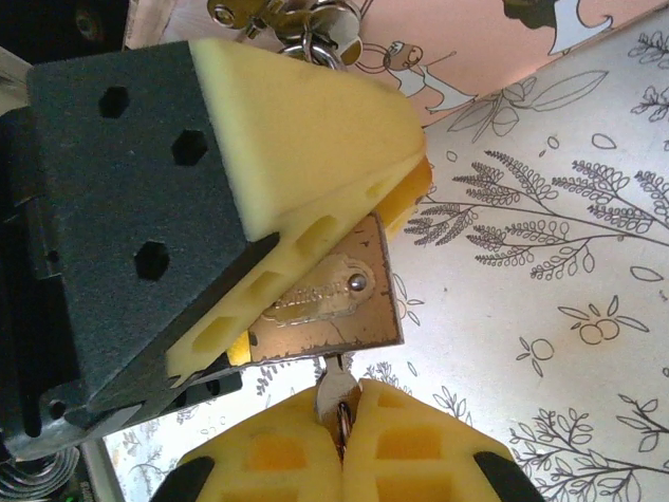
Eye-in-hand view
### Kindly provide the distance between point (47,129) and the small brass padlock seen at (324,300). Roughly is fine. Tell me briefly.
Best guess: 5 cm.

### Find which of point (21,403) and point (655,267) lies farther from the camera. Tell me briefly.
Point (655,267) is further.

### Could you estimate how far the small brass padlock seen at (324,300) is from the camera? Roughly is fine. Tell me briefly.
It's about 8 cm away.

